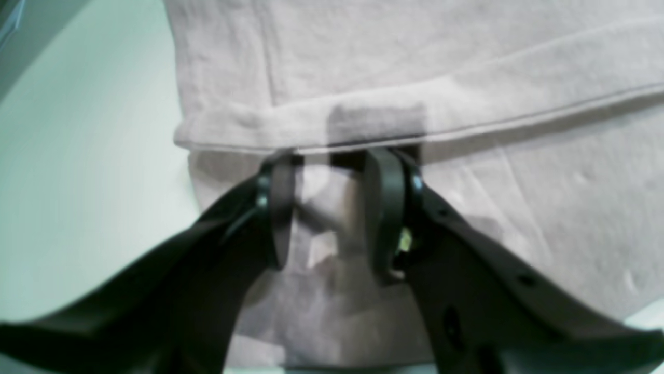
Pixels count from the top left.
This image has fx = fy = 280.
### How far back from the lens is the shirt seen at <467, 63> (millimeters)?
I'd estimate 105 mm.

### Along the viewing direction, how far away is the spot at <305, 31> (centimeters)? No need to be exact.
About 13 cm.

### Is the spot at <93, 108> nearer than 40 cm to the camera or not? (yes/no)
Yes.

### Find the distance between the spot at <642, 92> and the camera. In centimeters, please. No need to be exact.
Estimated at 8 cm.

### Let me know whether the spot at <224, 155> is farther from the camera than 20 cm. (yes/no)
No.

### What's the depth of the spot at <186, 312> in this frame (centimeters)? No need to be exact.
I'd say 6 cm.

